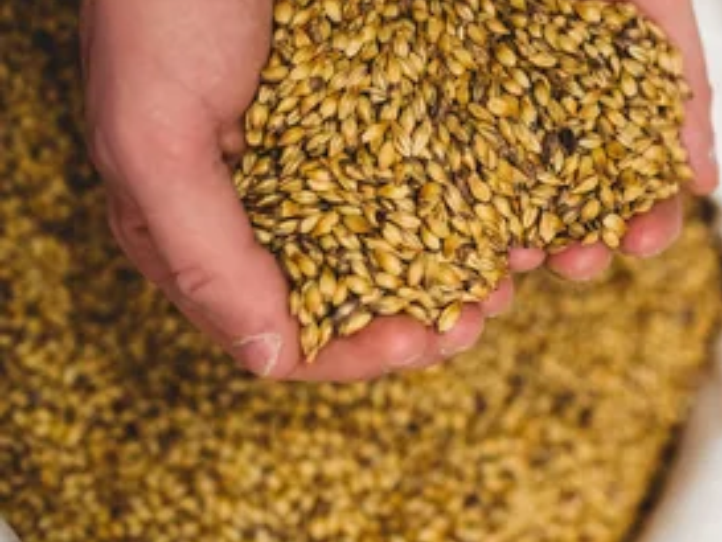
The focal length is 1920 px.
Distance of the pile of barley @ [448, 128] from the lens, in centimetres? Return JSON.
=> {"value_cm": 49}
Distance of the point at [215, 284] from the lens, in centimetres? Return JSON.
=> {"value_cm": 46}
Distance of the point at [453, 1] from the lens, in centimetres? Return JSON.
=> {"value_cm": 50}
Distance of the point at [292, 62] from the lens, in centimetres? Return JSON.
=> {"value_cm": 48}
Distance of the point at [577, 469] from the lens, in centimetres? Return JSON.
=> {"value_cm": 60}
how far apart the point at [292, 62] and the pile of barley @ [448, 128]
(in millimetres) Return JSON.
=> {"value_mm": 43}
